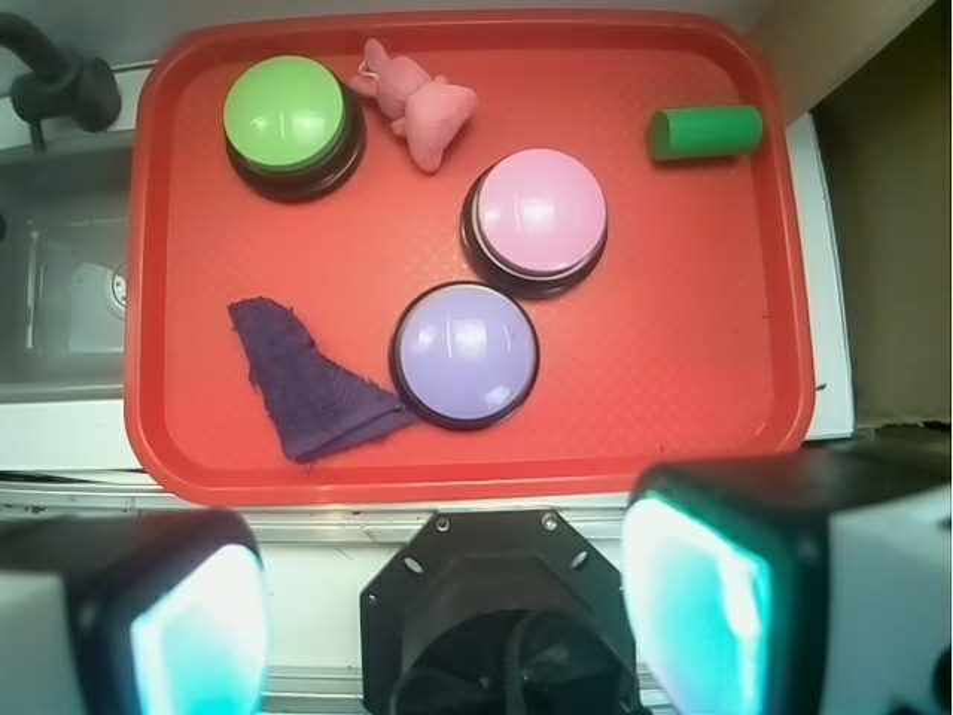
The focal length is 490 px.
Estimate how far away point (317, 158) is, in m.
0.31
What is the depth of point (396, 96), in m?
0.32
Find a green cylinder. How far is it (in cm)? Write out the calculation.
Pixel: (693, 133)
Endpoints: (649, 136), (762, 128)
Span in pixels = √((762 - 649)² + (136 - 128)²) = 113 px
Physical span ≈ 7.5 cm
Distance = focal length × physical span / span in pixels = 490 × 7.5 / 113 = 32.5 cm
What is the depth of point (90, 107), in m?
0.31
